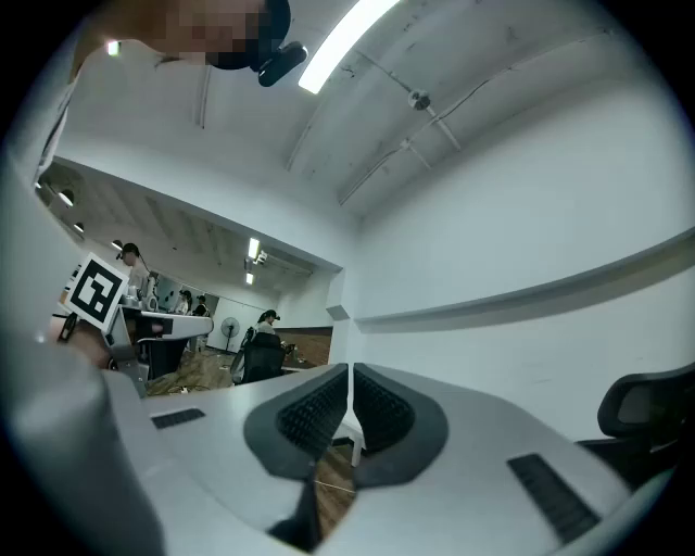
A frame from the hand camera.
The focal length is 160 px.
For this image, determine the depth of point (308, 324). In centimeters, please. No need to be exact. 328 cm.
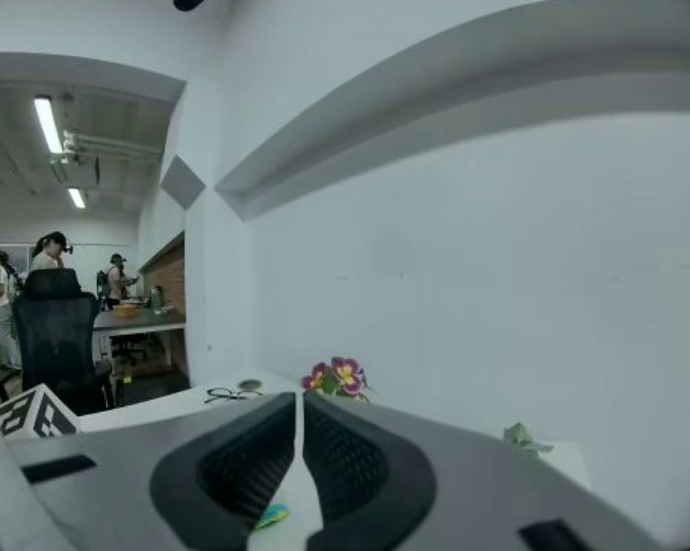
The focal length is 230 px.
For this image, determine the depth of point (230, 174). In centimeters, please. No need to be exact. 81 cm.
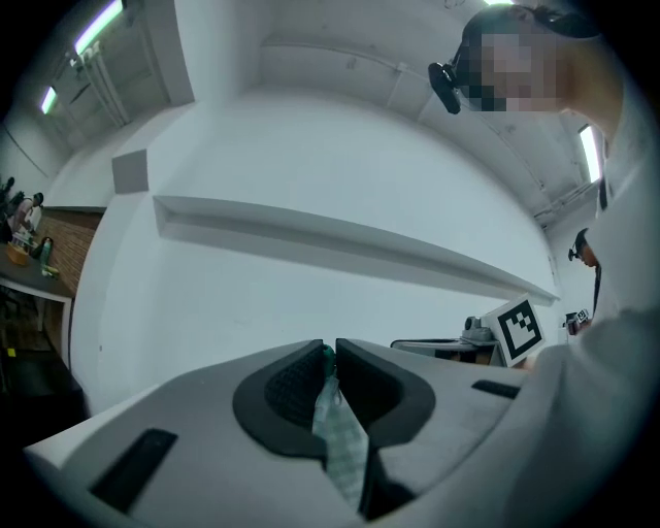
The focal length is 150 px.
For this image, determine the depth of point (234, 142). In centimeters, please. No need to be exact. 64 cm.
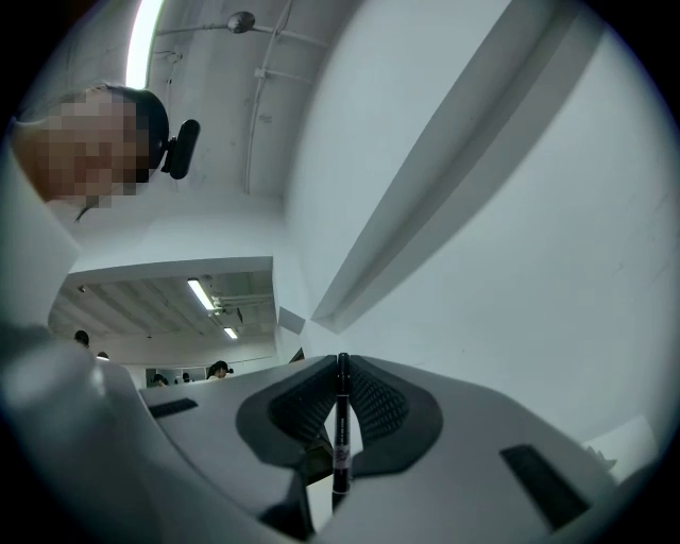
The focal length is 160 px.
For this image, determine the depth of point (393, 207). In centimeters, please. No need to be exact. 45 cm.
